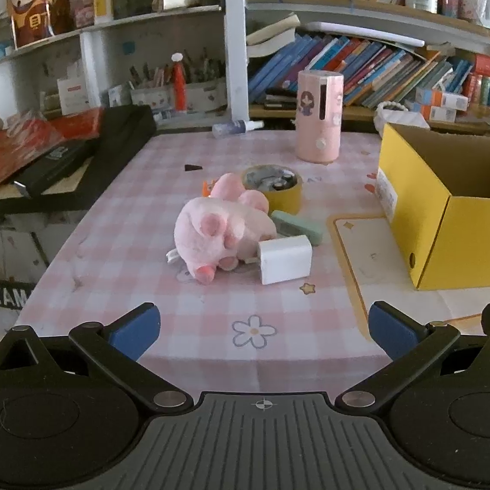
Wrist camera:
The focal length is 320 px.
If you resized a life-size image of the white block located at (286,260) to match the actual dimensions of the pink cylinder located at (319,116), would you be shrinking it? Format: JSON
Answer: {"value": "no"}
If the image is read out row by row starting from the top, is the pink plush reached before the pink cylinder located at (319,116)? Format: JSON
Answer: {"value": "no"}
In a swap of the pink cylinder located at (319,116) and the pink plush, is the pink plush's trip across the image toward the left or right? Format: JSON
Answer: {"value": "right"}
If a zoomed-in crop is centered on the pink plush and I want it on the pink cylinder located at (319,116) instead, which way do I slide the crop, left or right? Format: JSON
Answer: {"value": "right"}
